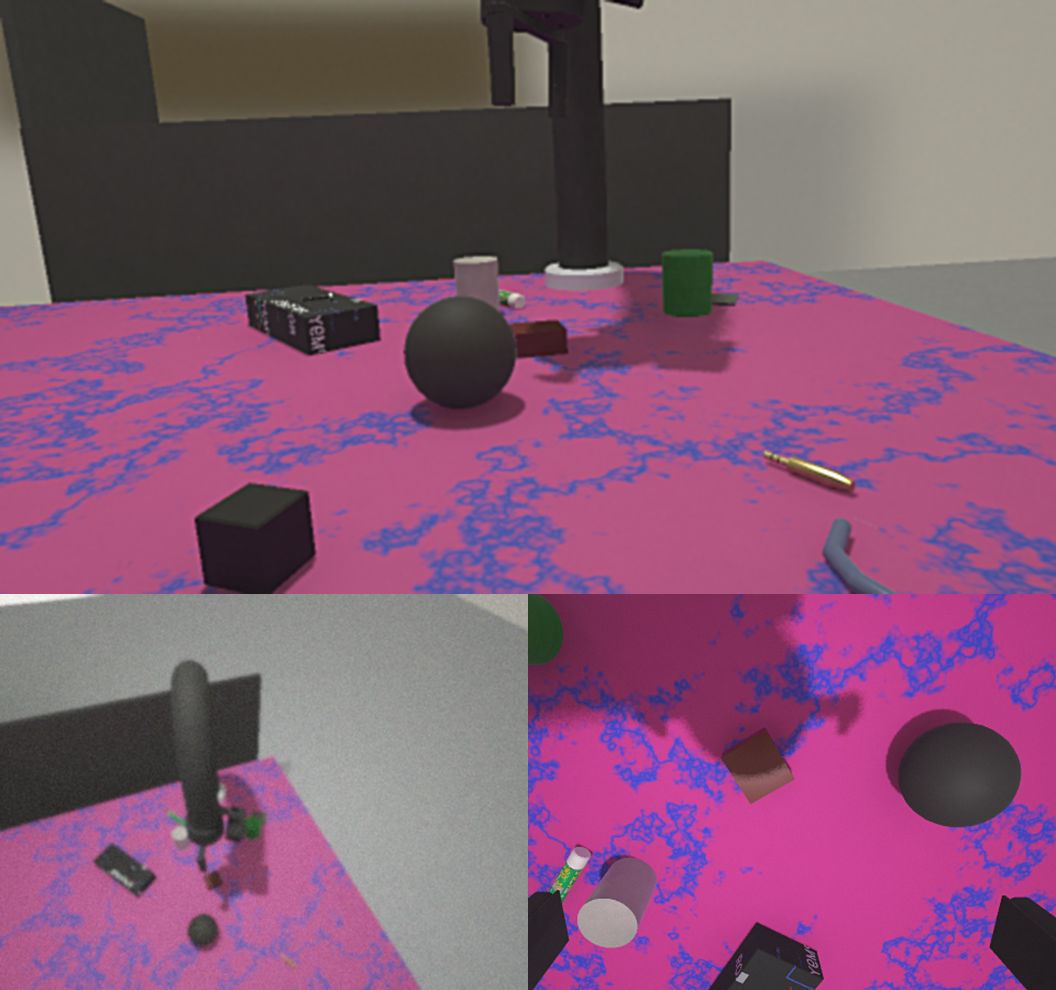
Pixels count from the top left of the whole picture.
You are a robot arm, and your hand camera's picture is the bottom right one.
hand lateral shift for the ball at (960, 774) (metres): 0.108 right
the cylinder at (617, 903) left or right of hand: left
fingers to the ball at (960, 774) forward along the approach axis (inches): 4.6
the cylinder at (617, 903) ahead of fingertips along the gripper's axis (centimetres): 12.2
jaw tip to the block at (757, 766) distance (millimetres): 158
